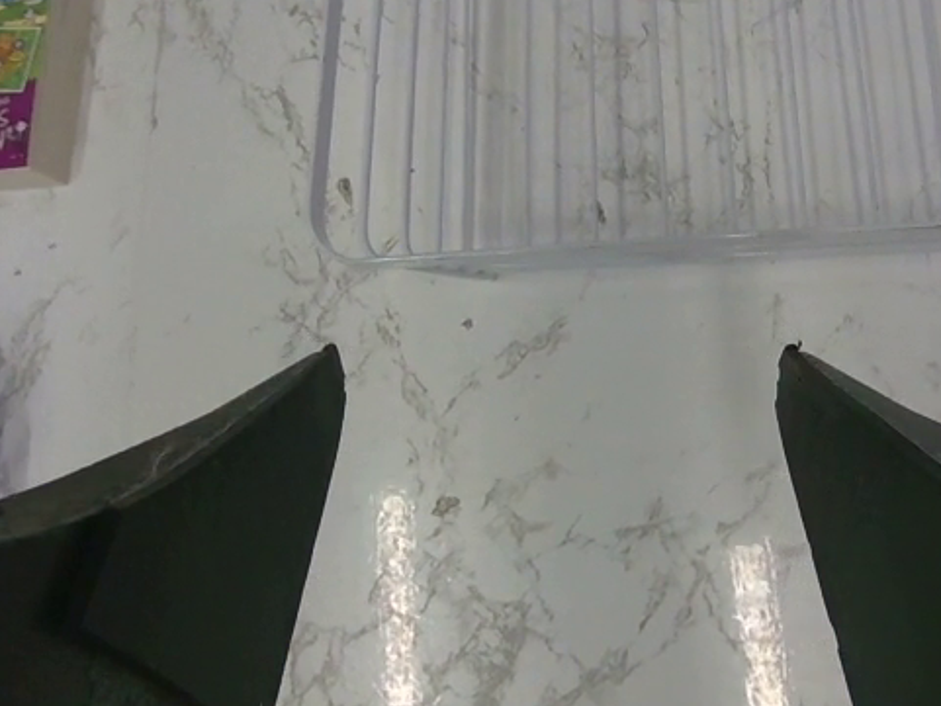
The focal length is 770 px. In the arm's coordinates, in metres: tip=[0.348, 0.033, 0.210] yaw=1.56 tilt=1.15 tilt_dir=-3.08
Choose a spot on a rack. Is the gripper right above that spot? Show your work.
Rack: at (642, 28)
Spot straight below the gripper: (627, 437)
Offset right in the picture ~ 0.013 m
Offset up in the picture ~ 0.200 m
Picture right, in the arm's axes = (cos(yaw), sin(yaw)) = (cos(1.56), sin(1.56)) = (0.011, 1.000)
Picture up, in the arm's axes = (-sin(yaw), cos(yaw)) = (-1.000, 0.011)
Move = offset right * picture right + offset up * picture up = 0.013 * (0.011, 1.000) + 0.200 * (-1.000, 0.011) = (-0.200, 0.015) m
Goal = tip + move = (0.348, 0.033) + (-0.200, 0.015) = (0.148, 0.048) m
Length of the move = sqrt((-0.200)**2 + 0.015**2) = 0.201 m
Lined up (within 0.02 m)? 0.201 >= 0.02, so no
